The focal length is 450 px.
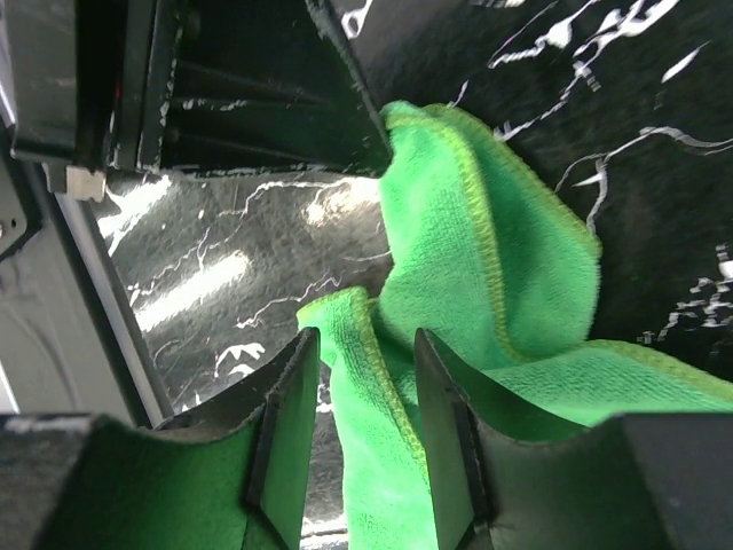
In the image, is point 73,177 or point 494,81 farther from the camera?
point 494,81

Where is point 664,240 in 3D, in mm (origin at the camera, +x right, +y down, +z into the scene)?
(99, -13, 150)

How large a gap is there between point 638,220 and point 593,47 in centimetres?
6.1

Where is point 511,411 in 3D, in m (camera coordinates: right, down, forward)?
(0.025, 0.023, 0.079)

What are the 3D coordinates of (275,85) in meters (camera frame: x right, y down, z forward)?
(-0.025, -0.051, 0.118)

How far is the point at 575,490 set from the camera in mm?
41

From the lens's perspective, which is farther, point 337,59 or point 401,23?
point 401,23

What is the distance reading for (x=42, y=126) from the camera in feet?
0.287

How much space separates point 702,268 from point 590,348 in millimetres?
47

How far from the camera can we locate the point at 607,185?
15.5 cm

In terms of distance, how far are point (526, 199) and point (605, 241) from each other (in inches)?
1.34

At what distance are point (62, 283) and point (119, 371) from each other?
7.2 cm

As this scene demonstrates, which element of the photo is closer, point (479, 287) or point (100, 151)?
point (100, 151)

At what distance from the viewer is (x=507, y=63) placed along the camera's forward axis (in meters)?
0.164

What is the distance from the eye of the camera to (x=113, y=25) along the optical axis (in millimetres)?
84

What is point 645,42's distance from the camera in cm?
14.5

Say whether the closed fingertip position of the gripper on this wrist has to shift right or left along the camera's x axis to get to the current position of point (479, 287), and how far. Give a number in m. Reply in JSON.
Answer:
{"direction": "right", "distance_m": 0.038}

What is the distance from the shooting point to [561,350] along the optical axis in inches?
6.18

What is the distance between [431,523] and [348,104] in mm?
152

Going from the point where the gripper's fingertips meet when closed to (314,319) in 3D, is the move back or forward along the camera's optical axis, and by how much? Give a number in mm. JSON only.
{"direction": "forward", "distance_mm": 20}

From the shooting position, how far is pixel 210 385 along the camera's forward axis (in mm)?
253

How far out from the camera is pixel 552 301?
15.6 centimetres

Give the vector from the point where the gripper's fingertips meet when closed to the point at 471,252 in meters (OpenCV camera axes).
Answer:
(0.034, -0.028, -0.004)

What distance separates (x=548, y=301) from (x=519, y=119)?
68 mm

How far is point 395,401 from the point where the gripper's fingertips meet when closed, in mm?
26

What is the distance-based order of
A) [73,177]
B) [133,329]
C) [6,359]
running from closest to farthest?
[73,177], [133,329], [6,359]

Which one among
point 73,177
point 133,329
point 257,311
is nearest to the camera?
point 73,177
